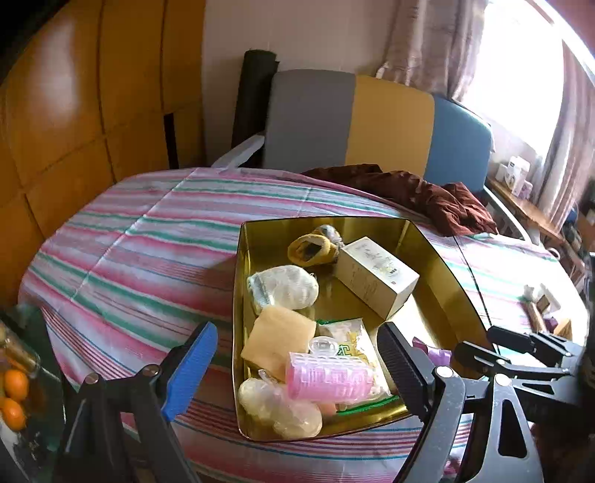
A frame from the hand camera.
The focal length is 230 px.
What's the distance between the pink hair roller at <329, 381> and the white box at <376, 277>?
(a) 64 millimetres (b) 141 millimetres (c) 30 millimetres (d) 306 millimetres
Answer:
b
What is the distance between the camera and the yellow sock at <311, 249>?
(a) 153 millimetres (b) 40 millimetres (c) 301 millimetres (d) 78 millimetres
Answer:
c
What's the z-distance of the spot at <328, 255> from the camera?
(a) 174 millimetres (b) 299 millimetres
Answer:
b
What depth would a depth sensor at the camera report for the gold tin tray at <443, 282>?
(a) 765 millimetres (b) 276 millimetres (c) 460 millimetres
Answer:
b
